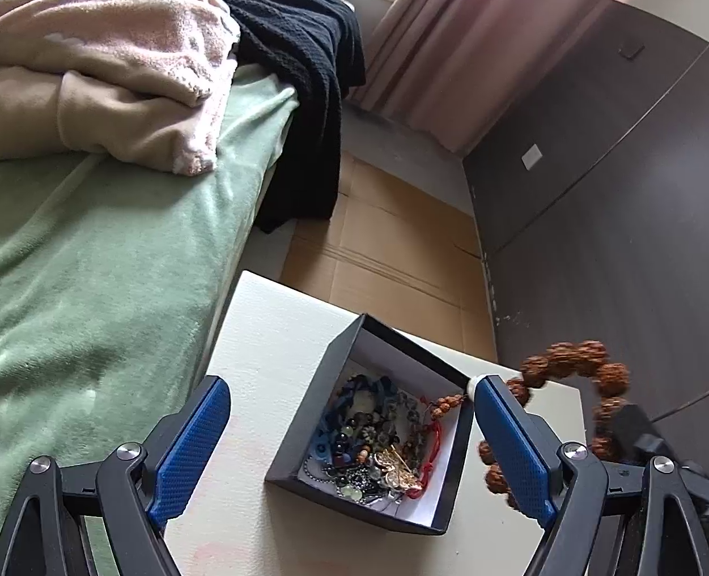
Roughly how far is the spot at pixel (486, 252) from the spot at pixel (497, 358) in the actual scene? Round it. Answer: about 43 cm
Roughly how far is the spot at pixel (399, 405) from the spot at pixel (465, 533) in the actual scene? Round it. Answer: about 13 cm
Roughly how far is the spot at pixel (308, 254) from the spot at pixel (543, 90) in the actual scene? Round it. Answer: about 118 cm
